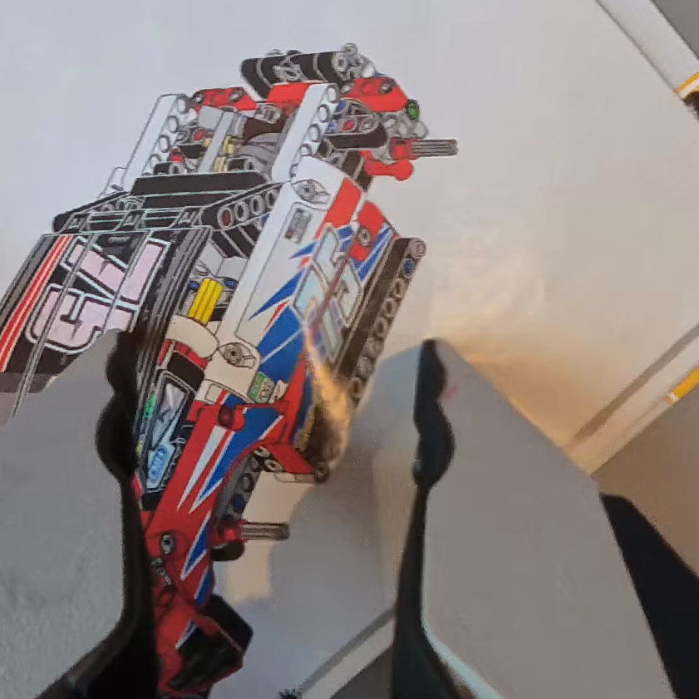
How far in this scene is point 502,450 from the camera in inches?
3.99

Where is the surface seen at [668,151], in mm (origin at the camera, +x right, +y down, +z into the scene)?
(71, -43, 167)

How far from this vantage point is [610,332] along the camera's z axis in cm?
16.2

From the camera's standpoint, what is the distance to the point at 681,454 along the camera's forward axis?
0.532 feet

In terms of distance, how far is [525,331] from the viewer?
159 millimetres

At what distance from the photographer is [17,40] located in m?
0.147

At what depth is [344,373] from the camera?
0.497 ft

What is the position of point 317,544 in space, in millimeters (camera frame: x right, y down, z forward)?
(-8, 44, 145)

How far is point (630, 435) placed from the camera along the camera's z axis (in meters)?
0.161

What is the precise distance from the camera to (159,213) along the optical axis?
0.486 ft

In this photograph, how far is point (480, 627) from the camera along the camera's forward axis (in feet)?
0.238
